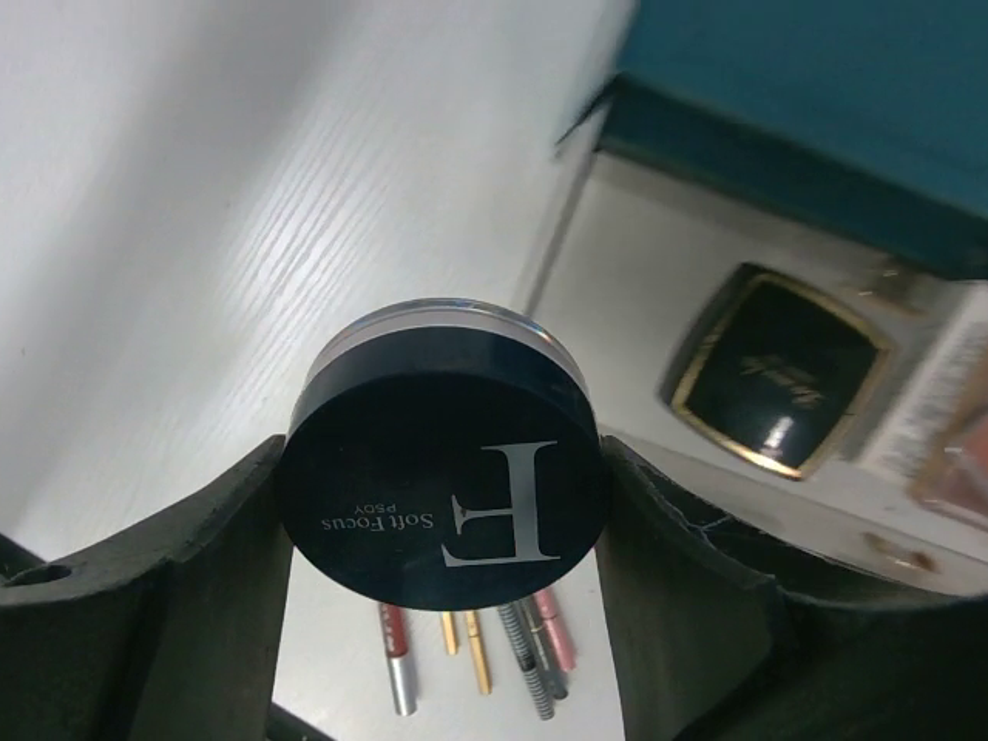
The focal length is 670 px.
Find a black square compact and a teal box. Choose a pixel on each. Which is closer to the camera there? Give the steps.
Black square compact: pixel (780, 362), depth ≈ 24.1 cm
Teal box: pixel (903, 119), depth ≈ 17.2 cm
Depths: 17.2 < 24.1
Closer: teal box
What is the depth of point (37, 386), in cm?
36.9
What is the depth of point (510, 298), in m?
0.352
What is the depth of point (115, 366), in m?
0.365
